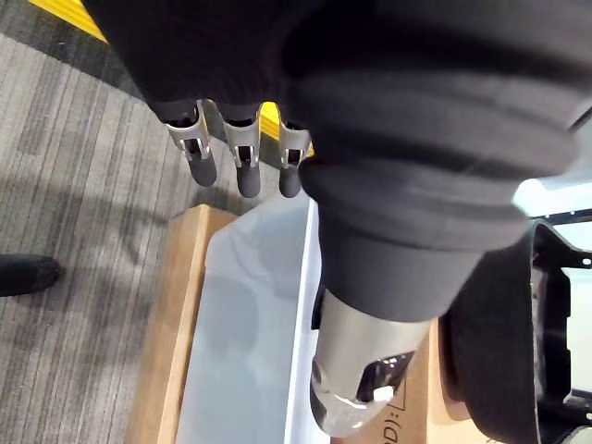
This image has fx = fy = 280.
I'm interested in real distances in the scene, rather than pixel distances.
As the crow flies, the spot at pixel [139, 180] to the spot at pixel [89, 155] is 8.4 centimetres.
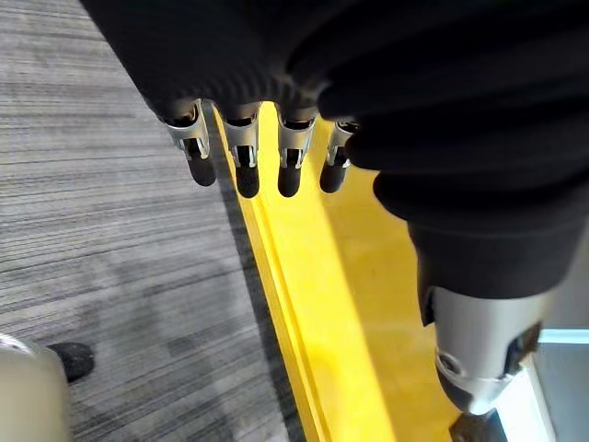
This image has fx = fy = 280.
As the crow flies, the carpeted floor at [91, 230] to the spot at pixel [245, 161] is 48.1 centimetres.
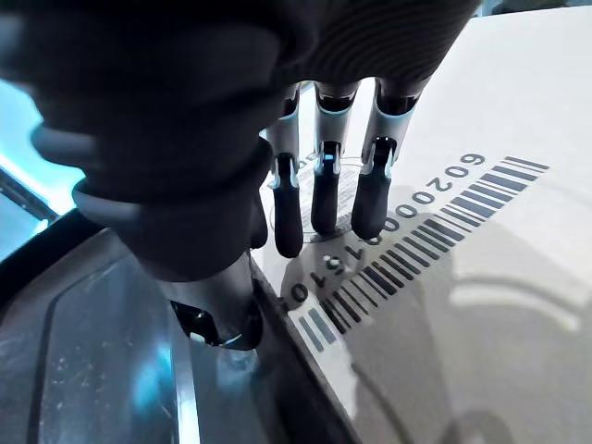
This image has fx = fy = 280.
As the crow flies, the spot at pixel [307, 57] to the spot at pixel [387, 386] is 9.5 centimetres.
